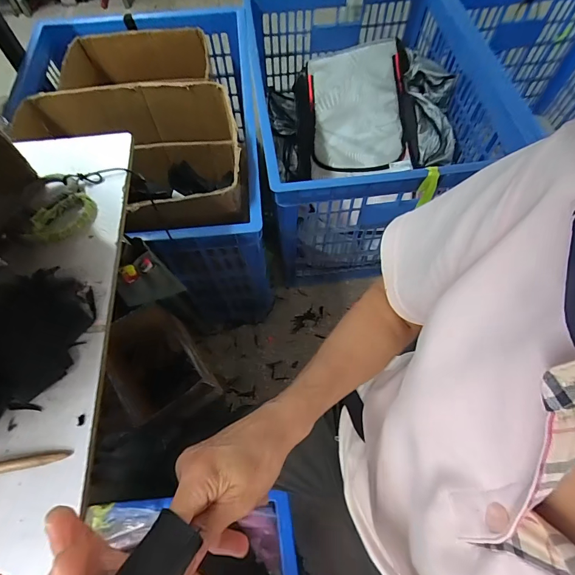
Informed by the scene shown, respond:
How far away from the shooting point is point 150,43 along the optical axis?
3.610 ft

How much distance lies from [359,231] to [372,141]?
0.400 metres

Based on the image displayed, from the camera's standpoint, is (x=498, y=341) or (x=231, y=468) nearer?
(x=498, y=341)

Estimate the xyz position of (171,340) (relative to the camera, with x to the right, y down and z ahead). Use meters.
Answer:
(-0.303, 0.138, 0.936)

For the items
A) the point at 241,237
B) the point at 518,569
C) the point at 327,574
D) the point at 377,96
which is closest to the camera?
the point at 518,569

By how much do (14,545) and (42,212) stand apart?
0.390 meters

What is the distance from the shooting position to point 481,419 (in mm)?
209

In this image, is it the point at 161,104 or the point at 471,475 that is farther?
the point at 161,104

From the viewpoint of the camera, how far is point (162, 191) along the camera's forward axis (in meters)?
0.919

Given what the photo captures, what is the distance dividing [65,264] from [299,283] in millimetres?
798

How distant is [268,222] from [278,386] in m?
0.606

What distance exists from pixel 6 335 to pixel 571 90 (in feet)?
6.383

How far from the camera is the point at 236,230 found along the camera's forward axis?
0.739 meters

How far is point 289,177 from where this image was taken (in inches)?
48.15

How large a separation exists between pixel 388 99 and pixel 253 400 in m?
1.101

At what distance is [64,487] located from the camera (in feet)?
1.185

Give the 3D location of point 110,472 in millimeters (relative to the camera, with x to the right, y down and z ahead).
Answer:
(-290, 303, 589)

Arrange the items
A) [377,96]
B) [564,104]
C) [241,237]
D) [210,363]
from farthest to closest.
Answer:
[564,104]
[377,96]
[210,363]
[241,237]

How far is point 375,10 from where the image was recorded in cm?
121.3

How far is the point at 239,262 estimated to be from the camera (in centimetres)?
88.2

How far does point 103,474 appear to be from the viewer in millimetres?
582

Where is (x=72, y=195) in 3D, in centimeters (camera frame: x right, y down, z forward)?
(-30.4, -13.0, 51.0)

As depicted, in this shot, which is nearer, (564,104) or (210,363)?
(210,363)
